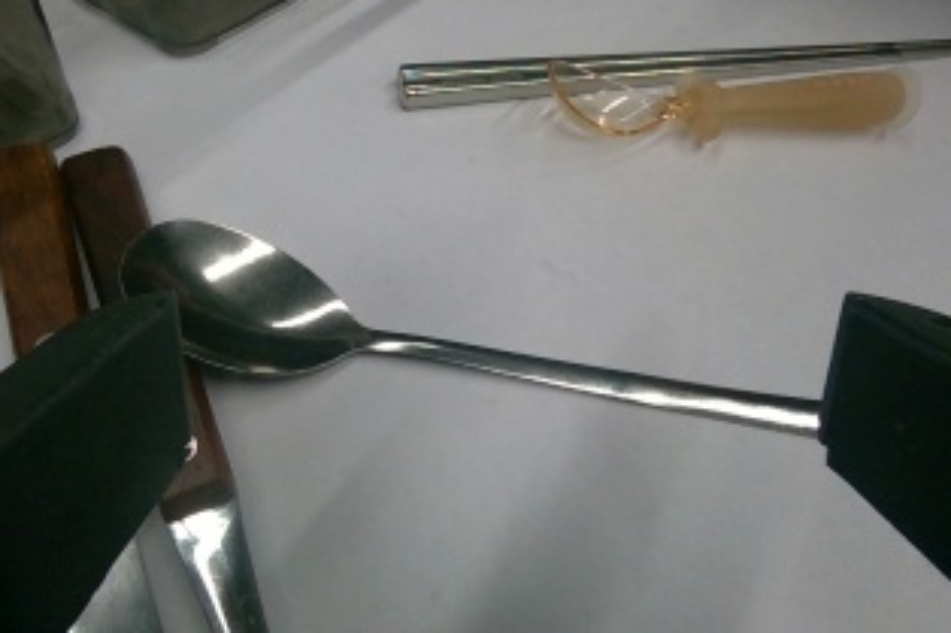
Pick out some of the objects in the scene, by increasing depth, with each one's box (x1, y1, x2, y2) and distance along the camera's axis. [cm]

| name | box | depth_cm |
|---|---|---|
| metal spoon | [121, 221, 818, 436] | 13.8 |
| beige handled utensil | [548, 61, 918, 142] | 21.1 |

